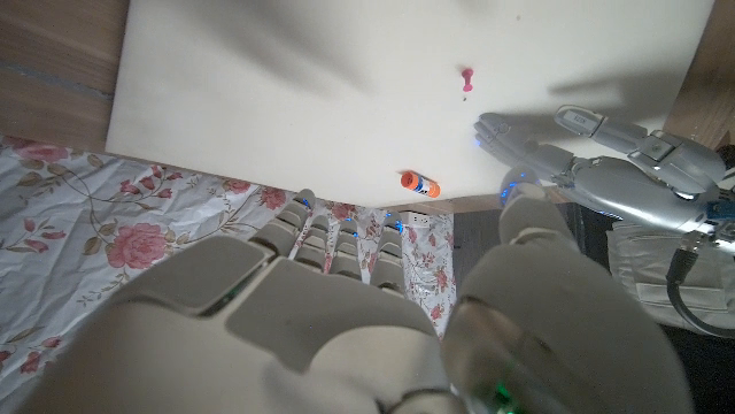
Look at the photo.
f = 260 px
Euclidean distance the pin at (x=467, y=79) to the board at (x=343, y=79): 100mm
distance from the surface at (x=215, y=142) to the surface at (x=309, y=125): 144mm
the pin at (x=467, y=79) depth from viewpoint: 205mm
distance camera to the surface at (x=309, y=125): 289mm
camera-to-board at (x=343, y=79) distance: 213mm
